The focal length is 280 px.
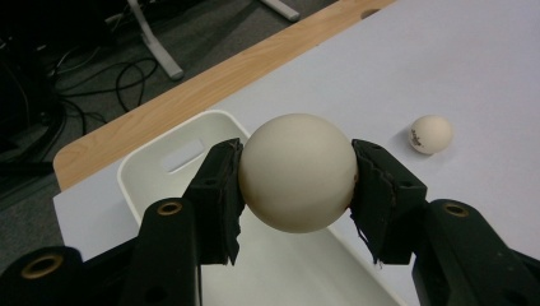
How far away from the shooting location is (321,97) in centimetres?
35.4

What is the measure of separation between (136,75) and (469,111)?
1.506 meters

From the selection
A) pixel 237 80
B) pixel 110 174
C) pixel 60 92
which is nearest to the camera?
pixel 110 174

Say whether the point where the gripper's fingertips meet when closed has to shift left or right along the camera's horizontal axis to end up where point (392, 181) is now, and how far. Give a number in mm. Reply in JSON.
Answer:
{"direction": "right", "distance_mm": 23}

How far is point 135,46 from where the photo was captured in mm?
1598

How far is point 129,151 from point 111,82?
130.4cm

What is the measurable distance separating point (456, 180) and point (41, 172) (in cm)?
140.2

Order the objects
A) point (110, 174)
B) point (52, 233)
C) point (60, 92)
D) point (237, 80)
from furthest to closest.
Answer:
1. point (60, 92)
2. point (52, 233)
3. point (237, 80)
4. point (110, 174)

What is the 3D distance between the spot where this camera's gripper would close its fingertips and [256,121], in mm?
236

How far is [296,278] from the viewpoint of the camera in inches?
9.26

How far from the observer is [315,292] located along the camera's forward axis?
227mm

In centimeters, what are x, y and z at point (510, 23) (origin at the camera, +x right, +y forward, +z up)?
(35.4, 40.2, 18.9)

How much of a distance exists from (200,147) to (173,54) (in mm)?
1368

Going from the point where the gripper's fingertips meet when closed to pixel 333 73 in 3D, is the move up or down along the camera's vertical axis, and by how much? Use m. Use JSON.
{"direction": "up", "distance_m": 0.116}

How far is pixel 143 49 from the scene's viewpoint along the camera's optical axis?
1579 millimetres

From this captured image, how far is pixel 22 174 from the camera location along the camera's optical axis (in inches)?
43.66

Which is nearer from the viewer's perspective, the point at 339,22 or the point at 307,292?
the point at 307,292

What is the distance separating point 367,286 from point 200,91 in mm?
347

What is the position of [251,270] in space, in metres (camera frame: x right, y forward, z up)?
(-0.015, 0.242, -0.104)

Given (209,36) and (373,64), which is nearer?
(373,64)

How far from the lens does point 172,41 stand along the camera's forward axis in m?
1.575

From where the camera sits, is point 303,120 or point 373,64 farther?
point 373,64

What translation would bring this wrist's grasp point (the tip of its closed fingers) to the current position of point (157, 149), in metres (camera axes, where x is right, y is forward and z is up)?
(-0.101, 0.111, 0.009)

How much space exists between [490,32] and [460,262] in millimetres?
485

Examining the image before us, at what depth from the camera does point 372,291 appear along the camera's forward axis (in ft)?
0.534

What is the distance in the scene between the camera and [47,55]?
5.399ft

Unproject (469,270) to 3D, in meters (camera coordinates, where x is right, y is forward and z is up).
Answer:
(0.037, 0.051, -0.022)
